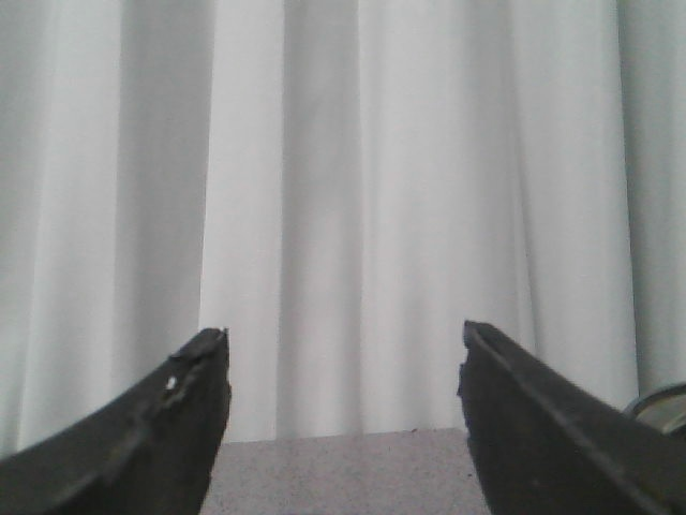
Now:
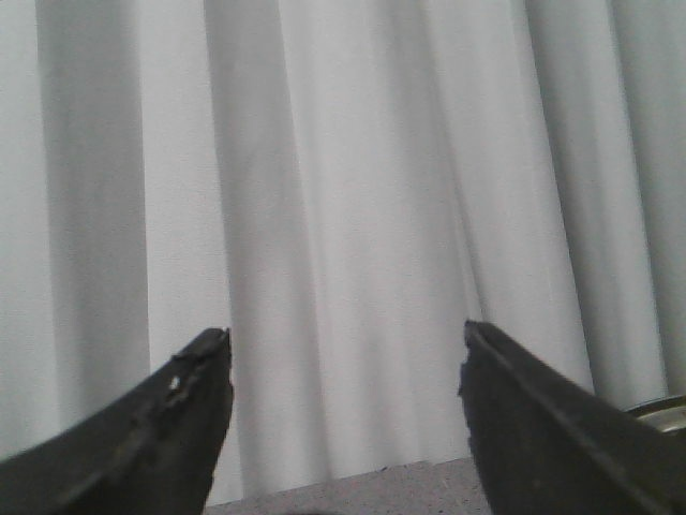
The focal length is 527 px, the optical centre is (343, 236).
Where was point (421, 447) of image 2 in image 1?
[454, 414]
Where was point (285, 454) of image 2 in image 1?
[320, 402]
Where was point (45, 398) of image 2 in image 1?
[101, 320]
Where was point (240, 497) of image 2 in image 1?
[273, 437]
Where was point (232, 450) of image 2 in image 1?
[270, 391]
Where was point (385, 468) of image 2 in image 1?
[415, 429]
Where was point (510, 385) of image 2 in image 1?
on the gripper
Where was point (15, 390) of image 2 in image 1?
[74, 309]
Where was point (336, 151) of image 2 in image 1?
[400, 111]
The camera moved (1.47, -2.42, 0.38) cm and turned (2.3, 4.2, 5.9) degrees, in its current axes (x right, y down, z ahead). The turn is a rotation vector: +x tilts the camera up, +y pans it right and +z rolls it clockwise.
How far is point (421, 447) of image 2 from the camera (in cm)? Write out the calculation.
In image 1: (454, 414)
Lens distortion: small
With the camera's turn undone = (454, 414) rotated by (-2.3, -4.2, -5.9) degrees = (434, 425)
Shift in y = 425 - 447 = -22 px
Pixels from centre = 425 - 236 = 189 px
Depth = (focal length * move down - pixels from centre * move ahead) / shift = (527 * (-2.42) - 189 * 0.38) / (-22) = (-1275.34 - 71.82) / (-22) = -1347.16 / (-22) = 61.2 cm
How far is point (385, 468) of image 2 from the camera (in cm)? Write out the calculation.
In image 1: (415, 429)
Lens distortion: small
With the camera's turn undone = (415, 429) rotated by (-2.3, -4.2, -5.9) degrees = (397, 445)
Shift in y = 445 - 468 = -23 px
Pixels from centre = 445 - 236 = 209 px
Depth = (focal length * move down - pixels from centre * move ahead) / shift = (527 * (-2.42) - 209 * 0.38) / (-23) = (-1275.34 - 79.42) / (-23) = -1354.76 / (-23) = 58.9 cm
